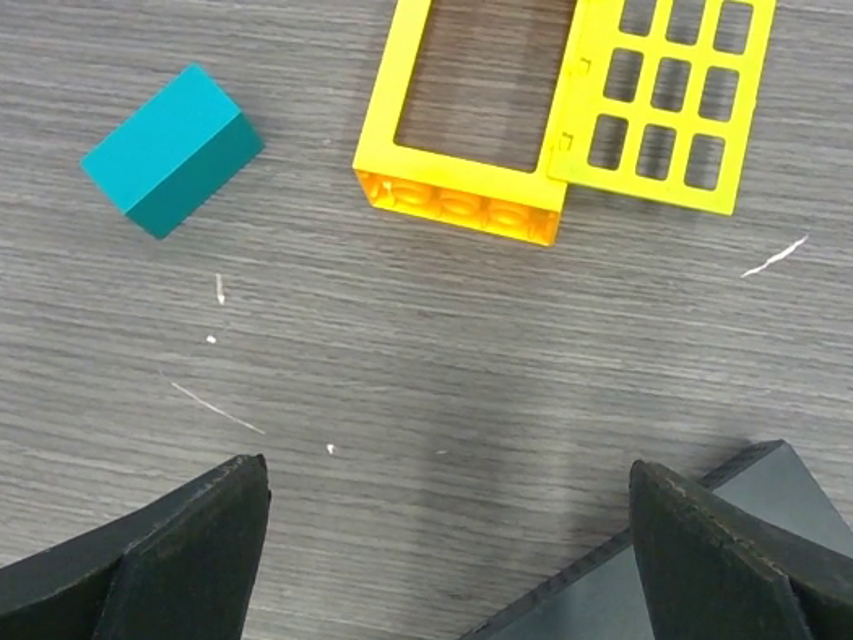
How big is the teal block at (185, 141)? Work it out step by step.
True span ≈ 4.9 cm
Opposite edges: (115, 205), (231, 101)
Span in pixels = sqrt((231 - 115)^2 + (205 - 101)^2) = 156 px
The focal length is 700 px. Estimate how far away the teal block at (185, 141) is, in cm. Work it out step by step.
Depth = focal length * true span / span in pixels = 700 * 4.9 / 156 = 22.0 cm
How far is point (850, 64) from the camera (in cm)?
23.7
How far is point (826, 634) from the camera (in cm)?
7.1
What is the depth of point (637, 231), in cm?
23.4
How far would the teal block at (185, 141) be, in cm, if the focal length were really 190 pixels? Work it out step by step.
Depth = focal length * true span / span in pixels = 190 * 4.9 / 156 = 6.0 cm
